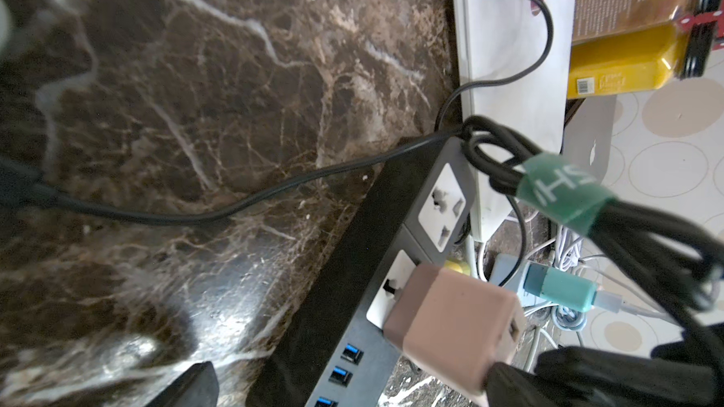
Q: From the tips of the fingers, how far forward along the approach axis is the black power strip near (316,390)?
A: 6 millimeters or so.
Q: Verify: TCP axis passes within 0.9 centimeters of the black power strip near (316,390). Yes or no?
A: No
